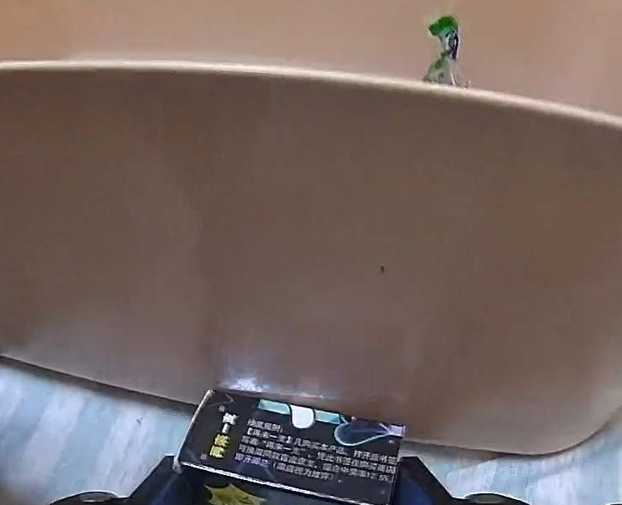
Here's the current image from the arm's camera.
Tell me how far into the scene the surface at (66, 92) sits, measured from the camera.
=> 87 mm.
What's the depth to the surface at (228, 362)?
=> 134 mm.
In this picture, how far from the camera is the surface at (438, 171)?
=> 87 mm.
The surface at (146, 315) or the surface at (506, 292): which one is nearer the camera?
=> The surface at (506, 292).
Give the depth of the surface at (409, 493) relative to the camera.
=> 112 mm.
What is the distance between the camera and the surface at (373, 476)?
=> 118 mm.
